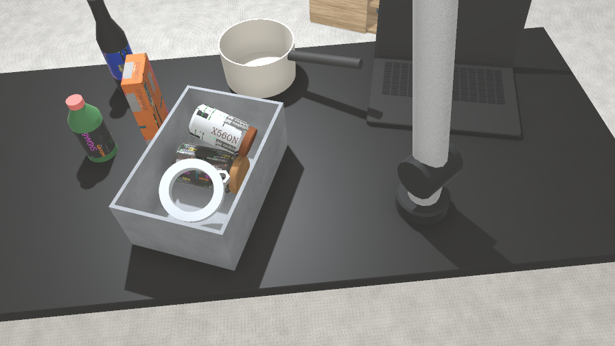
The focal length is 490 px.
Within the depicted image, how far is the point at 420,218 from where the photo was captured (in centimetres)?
86.9

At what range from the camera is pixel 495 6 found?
3.442ft

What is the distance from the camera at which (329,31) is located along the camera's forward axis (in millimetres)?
2278

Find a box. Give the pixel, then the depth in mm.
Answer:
(143, 95), 911 mm

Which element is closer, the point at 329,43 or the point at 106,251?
the point at 106,251

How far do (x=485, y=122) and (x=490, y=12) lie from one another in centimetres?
24.7

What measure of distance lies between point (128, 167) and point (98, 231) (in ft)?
0.50

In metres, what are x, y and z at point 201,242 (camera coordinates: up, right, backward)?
(-0.113, -0.173, -0.795)

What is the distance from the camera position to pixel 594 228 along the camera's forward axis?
0.87 m

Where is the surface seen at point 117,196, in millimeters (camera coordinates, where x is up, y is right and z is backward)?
(-39, -312, -804)

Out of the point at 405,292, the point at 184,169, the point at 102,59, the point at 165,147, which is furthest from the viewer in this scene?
the point at 102,59

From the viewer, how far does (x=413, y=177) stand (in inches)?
31.95

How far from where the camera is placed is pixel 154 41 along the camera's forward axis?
89.86 inches

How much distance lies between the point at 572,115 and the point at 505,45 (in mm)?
209

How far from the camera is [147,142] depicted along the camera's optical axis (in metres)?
1.01

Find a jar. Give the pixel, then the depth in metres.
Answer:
[217,159], 0.895 metres

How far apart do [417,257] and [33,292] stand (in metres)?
0.66

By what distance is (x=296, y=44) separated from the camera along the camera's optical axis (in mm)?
2227

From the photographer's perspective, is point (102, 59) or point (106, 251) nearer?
point (106, 251)
